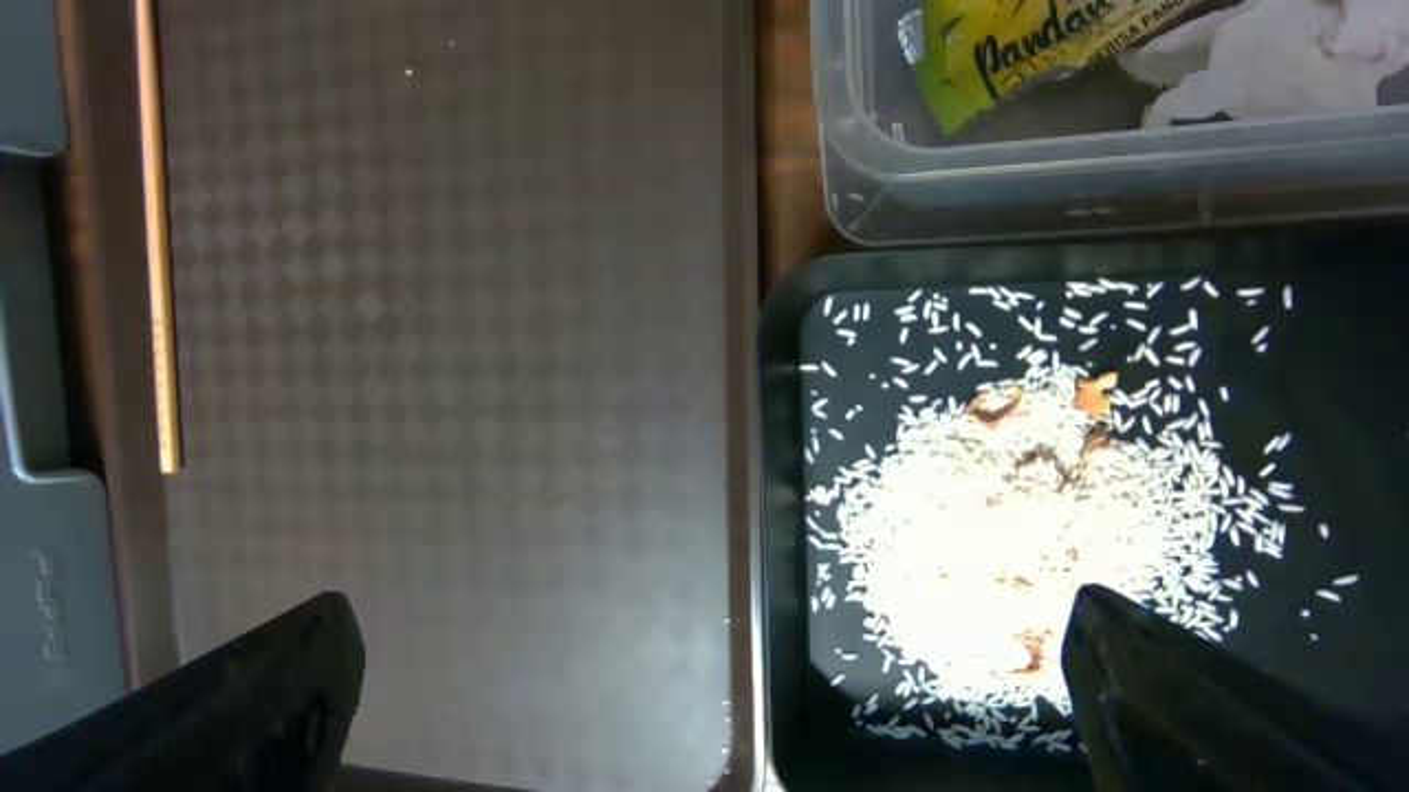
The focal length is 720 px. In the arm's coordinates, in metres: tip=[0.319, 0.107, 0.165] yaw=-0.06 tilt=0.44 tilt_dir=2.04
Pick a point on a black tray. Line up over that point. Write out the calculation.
Black tray: at (1328, 381)
Going straight down, the gripper lands at: (811, 465)
Gap right in the picture ≈ 0.161 m
Gap up in the picture ≈ 0.033 m
Picture right, in the arm's axes = (cos(yaw), sin(yaw)) = (cos(-0.06), sin(-0.06)) = (0.998, -0.060)
Picture up, in the arm's axes = (-sin(yaw), cos(yaw)) = (0.060, 0.998)
Move = gap right × picture right + gap up × picture up = 0.161 × (0.998, -0.060) + 0.033 × (0.060, 0.998) = (0.163, 0.023) m
Goal = tip + move = (0.319, 0.107) + (0.163, 0.023) = (0.482, 0.130) m
Distance to move = √(0.163² + 0.023²) = 0.165 m
Lined up already (within 0.02 m)? 0.165 ≥ 0.02, so no
